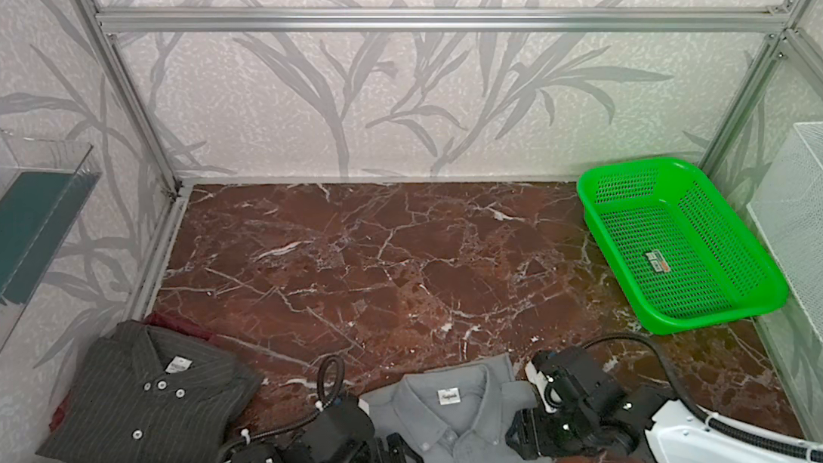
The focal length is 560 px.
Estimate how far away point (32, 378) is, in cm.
84.5
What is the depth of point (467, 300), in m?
1.06
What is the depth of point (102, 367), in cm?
88.9
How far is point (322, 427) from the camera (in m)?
0.64
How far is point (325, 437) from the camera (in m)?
0.64
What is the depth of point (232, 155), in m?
1.24
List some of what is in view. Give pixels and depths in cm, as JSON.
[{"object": "green plastic basket", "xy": [675, 254], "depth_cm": 111.5}, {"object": "dark striped folded shirt", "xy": [147, 387], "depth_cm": 87.2}]
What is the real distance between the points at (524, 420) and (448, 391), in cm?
14.5
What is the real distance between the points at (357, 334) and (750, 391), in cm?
68.0
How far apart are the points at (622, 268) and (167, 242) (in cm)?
90.8
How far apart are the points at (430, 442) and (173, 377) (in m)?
0.41
